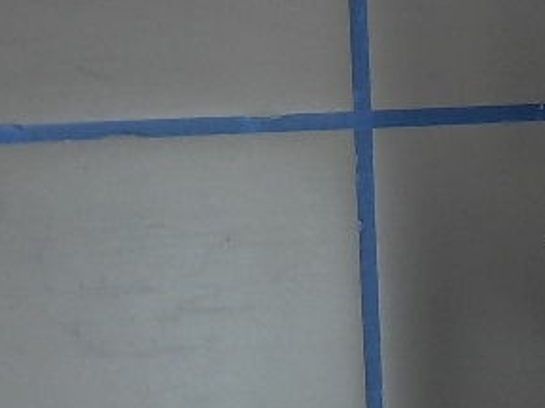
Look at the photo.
Would you say the spot at pixel column 430, row 169 sits under 30 cm away from the camera? Return a boolean.
Answer: False
Find the distance between the spot at pixel column 347, row 204 and the spot at pixel column 386, row 57. No need to be exact.
Answer: The real-world distance between the spot at pixel column 347, row 204 and the spot at pixel column 386, row 57 is approximately 9 cm.
How far from the camera would you say the spot at pixel column 347, row 204 is? No need to be exact.
Answer: The spot at pixel column 347, row 204 has a depth from the camera of 49 cm.
How much distance separates the camera from the spot at pixel column 294, row 6? No need to be exact.
Answer: The range from the camera to the spot at pixel column 294, row 6 is 49 cm.
Is the spot at pixel column 396, row 221 at less than 20 cm from the camera? Return a boolean.
Answer: False
Taking 100 cm as the threshold, is the spot at pixel column 146, row 348 beyond it from the camera? Return a boolean.
Answer: False
